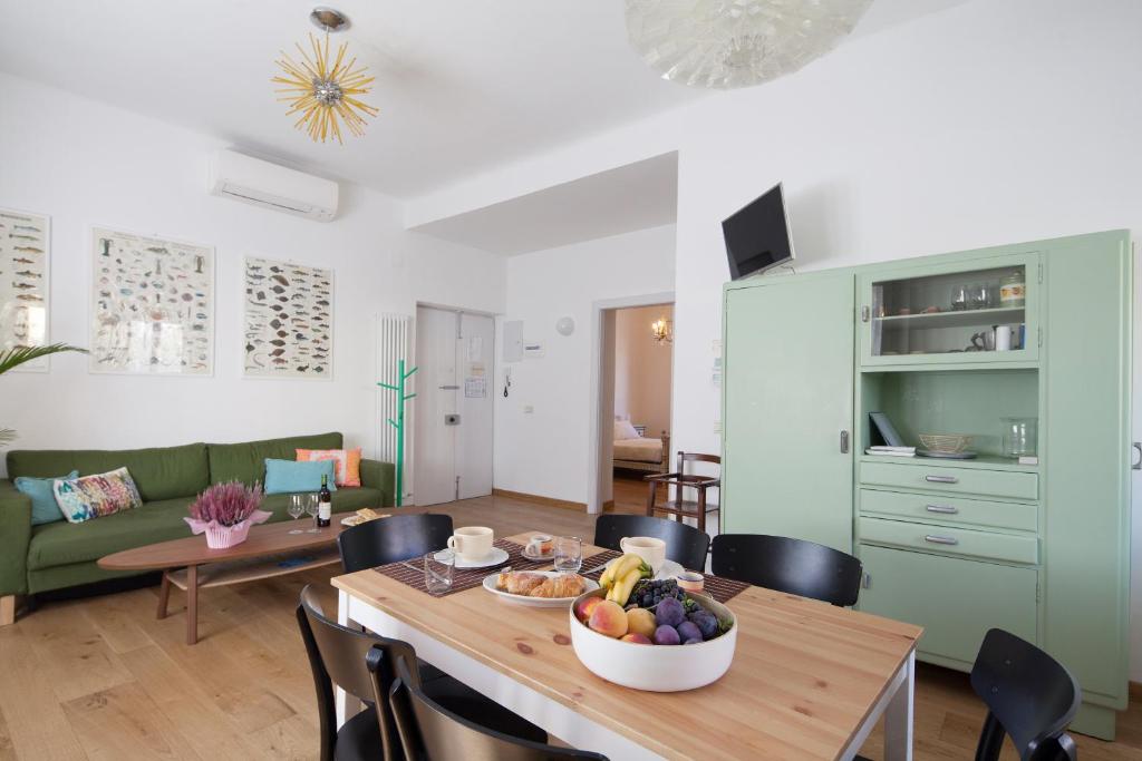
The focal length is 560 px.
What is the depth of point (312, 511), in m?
3.439
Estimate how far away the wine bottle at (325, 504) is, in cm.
327.3
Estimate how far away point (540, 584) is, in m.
1.312
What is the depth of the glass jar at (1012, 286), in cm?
227.0
